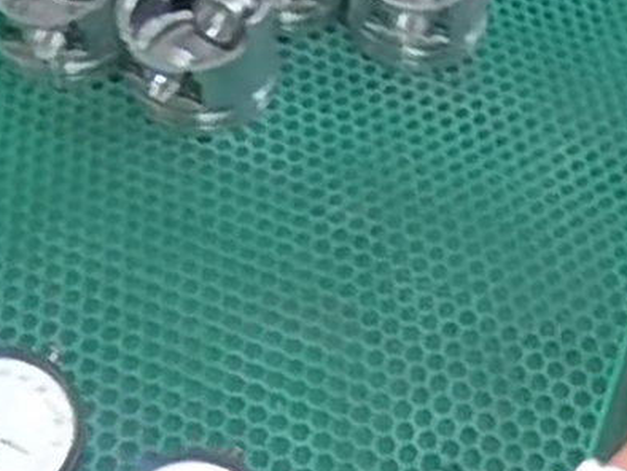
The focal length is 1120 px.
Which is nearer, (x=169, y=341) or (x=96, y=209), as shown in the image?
(x=169, y=341)

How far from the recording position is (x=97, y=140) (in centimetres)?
70.8

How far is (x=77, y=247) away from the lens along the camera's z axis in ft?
2.13

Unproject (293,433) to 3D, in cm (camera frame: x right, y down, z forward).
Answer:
(-1.0, 10.0, 57.1)

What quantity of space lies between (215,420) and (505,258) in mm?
191

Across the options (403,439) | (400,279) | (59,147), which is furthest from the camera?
(59,147)

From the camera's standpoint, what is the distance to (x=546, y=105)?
0.73 m

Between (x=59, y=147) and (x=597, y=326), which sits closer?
(x=597, y=326)

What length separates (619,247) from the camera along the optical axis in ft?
2.14

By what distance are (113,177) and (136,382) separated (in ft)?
0.49

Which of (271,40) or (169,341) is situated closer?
(169,341)

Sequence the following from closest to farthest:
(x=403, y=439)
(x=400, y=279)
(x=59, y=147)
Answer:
(x=403, y=439)
(x=400, y=279)
(x=59, y=147)

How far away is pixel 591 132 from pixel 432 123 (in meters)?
0.10

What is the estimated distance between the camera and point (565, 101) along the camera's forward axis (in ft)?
2.42

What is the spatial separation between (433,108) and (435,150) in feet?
0.12

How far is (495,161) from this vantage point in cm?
69.5

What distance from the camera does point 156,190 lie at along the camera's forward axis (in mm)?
679

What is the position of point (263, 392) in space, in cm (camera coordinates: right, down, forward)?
(-2.6, 8.2, 58.9)

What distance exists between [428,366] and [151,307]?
0.507 ft

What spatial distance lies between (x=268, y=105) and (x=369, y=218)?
0.12 metres

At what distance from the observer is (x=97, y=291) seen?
628mm

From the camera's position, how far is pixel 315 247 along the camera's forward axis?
0.65m

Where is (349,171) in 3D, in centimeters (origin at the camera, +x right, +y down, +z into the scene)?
(2.2, -4.0, 69.0)
